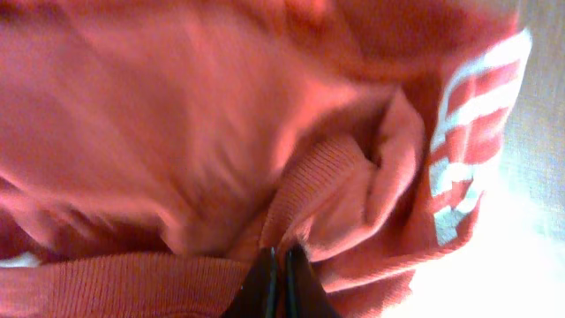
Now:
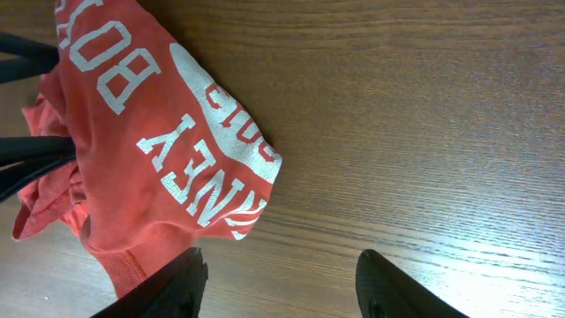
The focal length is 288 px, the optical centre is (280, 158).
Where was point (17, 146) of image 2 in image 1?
moved
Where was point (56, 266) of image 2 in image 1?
out of view
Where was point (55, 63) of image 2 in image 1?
moved
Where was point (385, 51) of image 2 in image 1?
out of view
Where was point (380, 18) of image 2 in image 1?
out of view
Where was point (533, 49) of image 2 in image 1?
out of view
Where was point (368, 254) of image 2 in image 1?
on the gripper
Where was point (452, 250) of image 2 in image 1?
out of view
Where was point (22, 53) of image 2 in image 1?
moved
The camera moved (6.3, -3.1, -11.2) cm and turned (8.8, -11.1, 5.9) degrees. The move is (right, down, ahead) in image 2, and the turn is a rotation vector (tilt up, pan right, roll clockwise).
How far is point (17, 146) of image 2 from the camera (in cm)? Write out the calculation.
In image 1: it moved, so can't triangulate
Estimated depth ≈ 13.2 cm
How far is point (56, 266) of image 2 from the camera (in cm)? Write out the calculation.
In image 1: out of view, so can't triangulate
Estimated depth ≈ 36.1 cm
